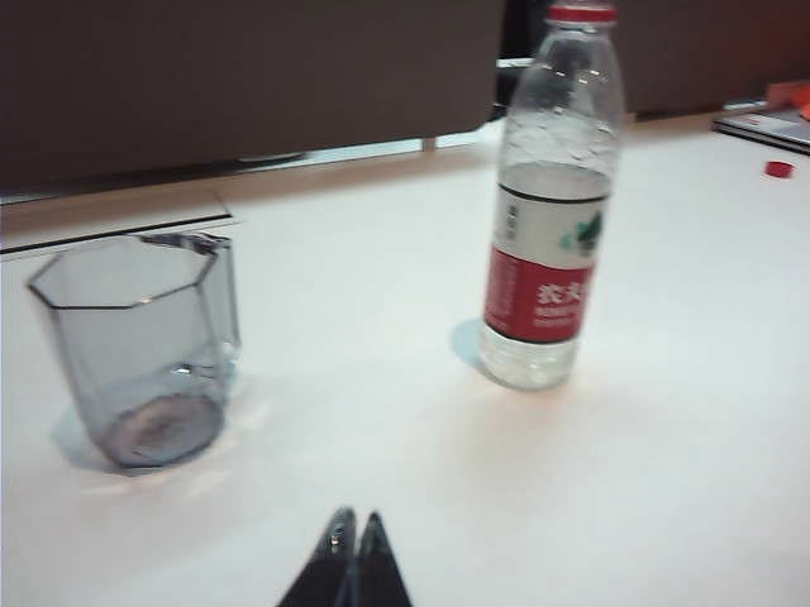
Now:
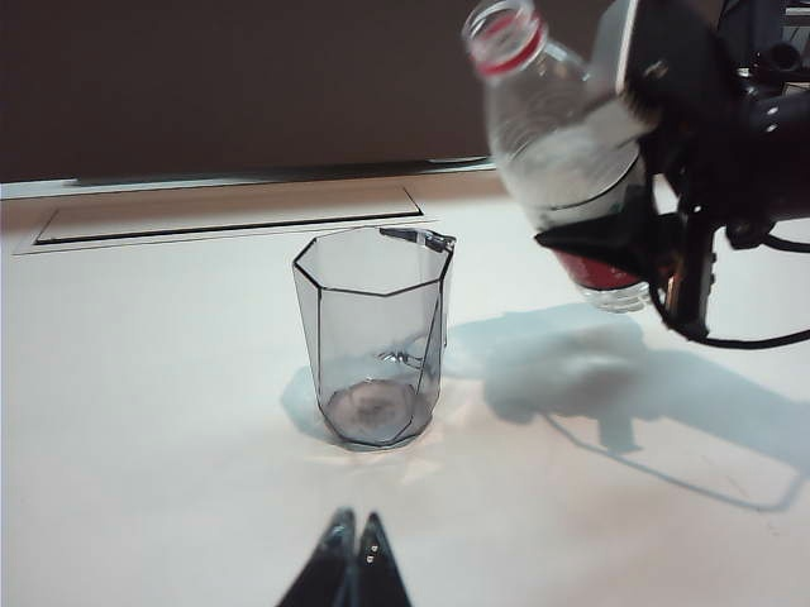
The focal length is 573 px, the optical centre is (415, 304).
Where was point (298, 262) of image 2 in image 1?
[33, 282]
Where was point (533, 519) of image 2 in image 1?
[321, 510]
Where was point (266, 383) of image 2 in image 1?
[37, 417]
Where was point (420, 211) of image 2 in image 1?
[228, 213]
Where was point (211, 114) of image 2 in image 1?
out of view
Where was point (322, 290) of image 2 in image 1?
[57, 310]
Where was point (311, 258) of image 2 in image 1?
[56, 276]
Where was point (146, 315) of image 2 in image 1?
out of view
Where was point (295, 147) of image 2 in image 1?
[84, 154]
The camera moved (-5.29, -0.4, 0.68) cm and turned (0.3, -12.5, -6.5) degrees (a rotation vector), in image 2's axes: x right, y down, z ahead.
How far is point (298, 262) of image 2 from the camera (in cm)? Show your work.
Match in image 1: (33, 282)
Lens distortion: small
Without the rotation = (33, 282) rotated by (-0.3, 12.5, 6.5) degrees = (197, 255)
Disparity in x = 197 − 298 = -101 px
Pixels from centre = 197 − 415 = -218 px
Depth = (focal length × move right − pixels from centre × move ahead) ÷ disparity = (573 × (-5.29) − (-218) × 0.68) ÷ (-101) = (-3031.17 − (-148.24)) ÷ (-101) = -2882.93 ÷ (-101) = 28.5 cm
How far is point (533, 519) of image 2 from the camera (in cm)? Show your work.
Match in image 1: (321, 510)
Lens distortion: small
Without the rotation = (321, 510) rotated by (-0.3, 12.5, 6.5) degrees = (424, 505)
Disparity in x = 424 − 533 = -109 px
Pixels from centre = 424 − 415 = 9 px
Depth = (focal length × move right − pixels from centre × move ahead) ÷ disparity = (573 × (-5.29) − 9 × 0.68) ÷ (-109) = (-3031.17 − 6.12) ÷ (-109) = -3037.29 ÷ (-109) = 27.9 cm
